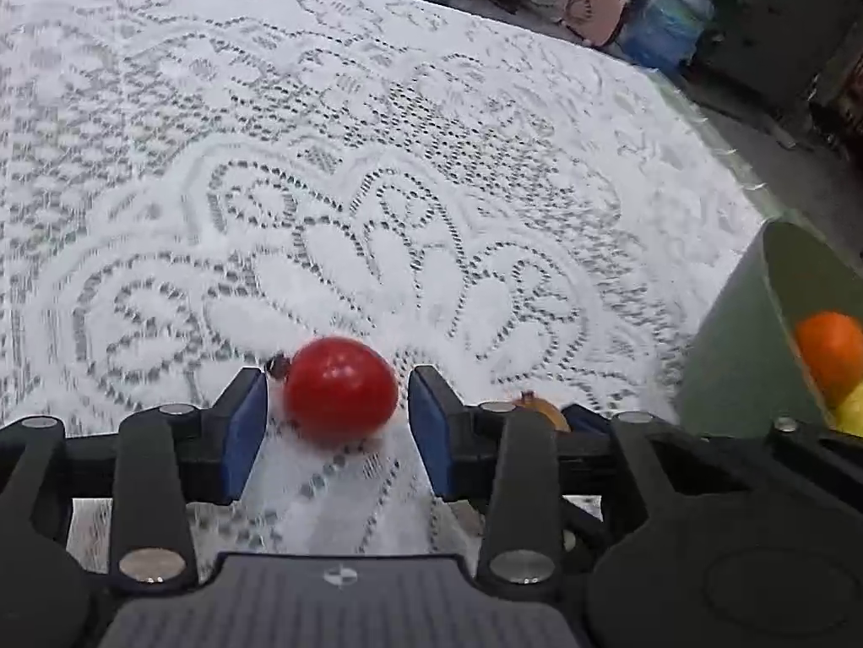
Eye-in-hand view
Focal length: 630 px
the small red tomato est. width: 32 millimetres
